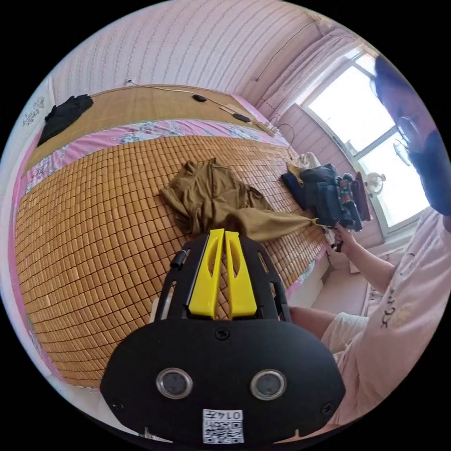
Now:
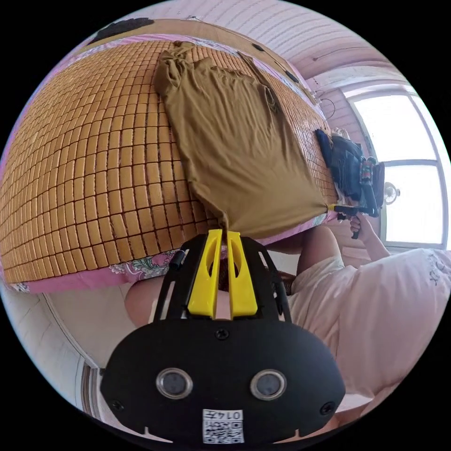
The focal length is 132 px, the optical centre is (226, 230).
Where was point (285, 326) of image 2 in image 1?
on the gripper
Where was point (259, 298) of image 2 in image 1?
on the gripper
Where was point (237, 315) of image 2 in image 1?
on the gripper
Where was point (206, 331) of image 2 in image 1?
on the gripper
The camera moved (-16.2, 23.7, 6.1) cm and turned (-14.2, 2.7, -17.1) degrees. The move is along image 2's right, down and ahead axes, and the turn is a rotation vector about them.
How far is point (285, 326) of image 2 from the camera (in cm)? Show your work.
Same point in image 1: it moves with the camera, so can't triangulate
Estimated depth: about 4.7 cm
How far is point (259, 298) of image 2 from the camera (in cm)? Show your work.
Same point in image 1: it moves with the camera, so can't triangulate
Estimated depth: about 6.6 cm
